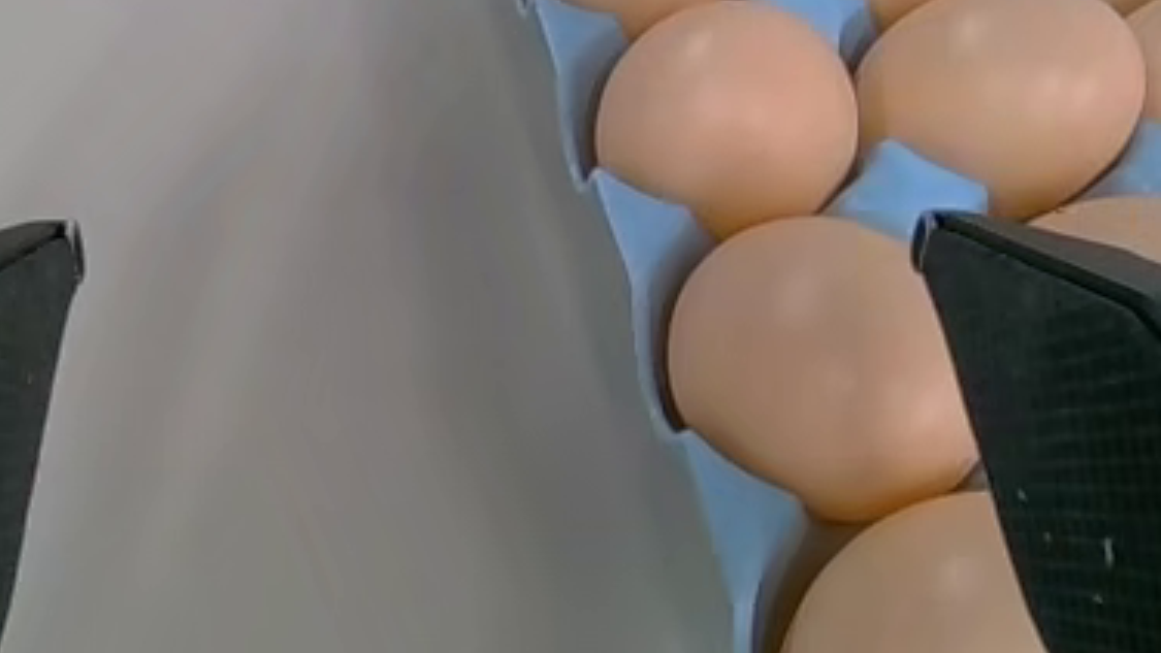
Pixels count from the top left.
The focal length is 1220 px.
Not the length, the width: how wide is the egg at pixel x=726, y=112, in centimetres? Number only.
3.8
